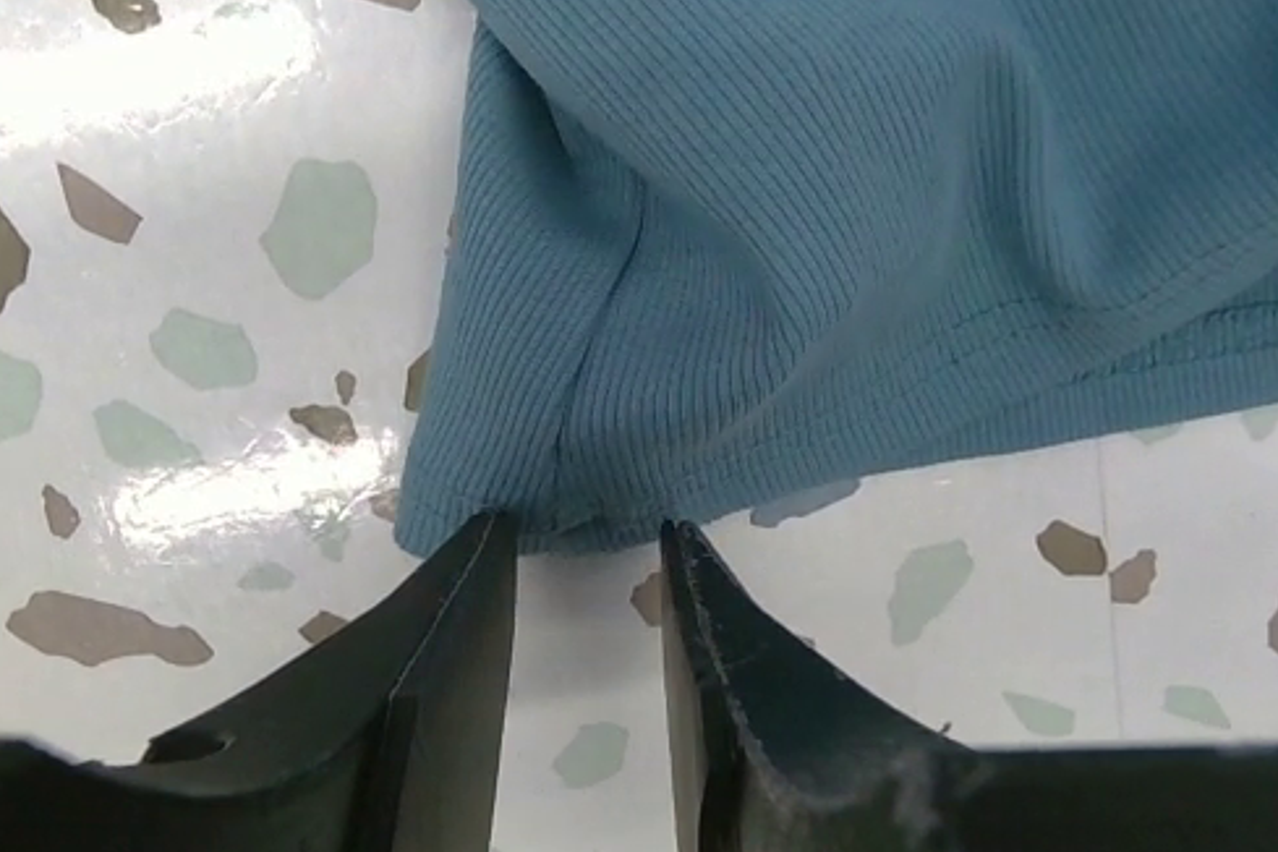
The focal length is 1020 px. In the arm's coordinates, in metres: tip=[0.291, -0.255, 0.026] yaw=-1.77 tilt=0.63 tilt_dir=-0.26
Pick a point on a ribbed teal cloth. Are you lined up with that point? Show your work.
Ribbed teal cloth: at (952, 95)
Spot straight below the gripper: (585, 529)
Offset right in the picture ≈ 0.046 m
Offset up in the picture ≈ 0.062 m
Picture right, in the arm's axes = (cos(yaw), sin(yaw)) = (cos(-1.77), sin(-1.77)) = (-0.198, -0.980)
Picture up, in the arm's axes = (-sin(yaw), cos(yaw)) = (0.980, -0.198)
Move = offset right × picture right + offset up × picture up = 0.046 × (-0.198, -0.980) + 0.062 × (0.980, -0.198) = (0.052, -0.057) m
Goal = tip + move = (0.291, -0.255) + (0.052, -0.057) = (0.343, -0.312) m
Distance to move = √(0.052² + (-0.057)²) = 0.077 m
Lined up (within 0.02 m)? 0.077 ≥ 0.02, so no
